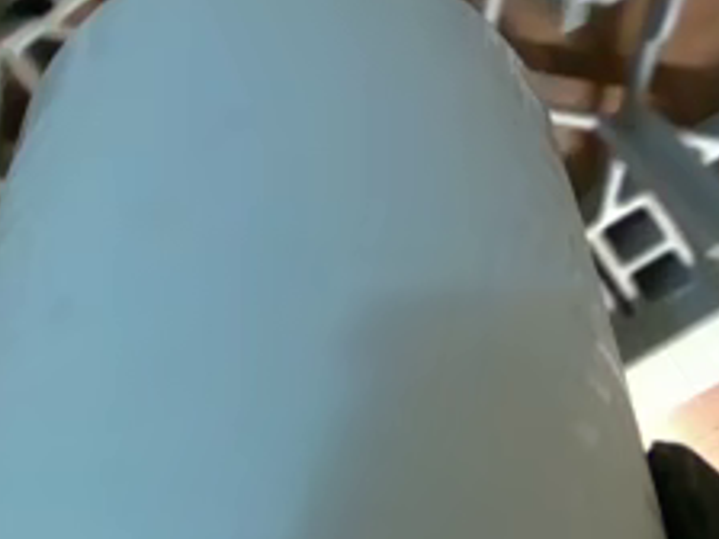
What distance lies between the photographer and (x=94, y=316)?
3.08 inches

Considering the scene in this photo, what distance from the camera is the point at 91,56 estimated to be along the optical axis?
0.339 ft

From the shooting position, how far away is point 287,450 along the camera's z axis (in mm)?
69

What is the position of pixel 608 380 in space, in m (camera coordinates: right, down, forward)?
(0.021, 0.009, 0.091)

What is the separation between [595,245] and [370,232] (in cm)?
18.2

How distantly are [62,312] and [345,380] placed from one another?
23 millimetres

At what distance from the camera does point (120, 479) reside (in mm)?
68

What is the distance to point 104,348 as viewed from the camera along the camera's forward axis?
7.6cm

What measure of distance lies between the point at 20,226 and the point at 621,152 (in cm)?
16.4

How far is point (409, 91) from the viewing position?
9.6 centimetres

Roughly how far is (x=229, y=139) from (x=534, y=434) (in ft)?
0.113

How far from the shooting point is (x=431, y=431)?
7.2 centimetres

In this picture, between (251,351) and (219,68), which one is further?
(219,68)

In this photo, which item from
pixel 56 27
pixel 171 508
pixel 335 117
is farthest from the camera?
pixel 56 27

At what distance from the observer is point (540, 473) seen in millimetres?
75

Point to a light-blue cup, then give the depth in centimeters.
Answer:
(280, 325), 7.5 centimeters

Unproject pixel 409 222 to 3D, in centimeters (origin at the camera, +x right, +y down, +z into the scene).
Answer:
(0.4, -0.4, 8.4)
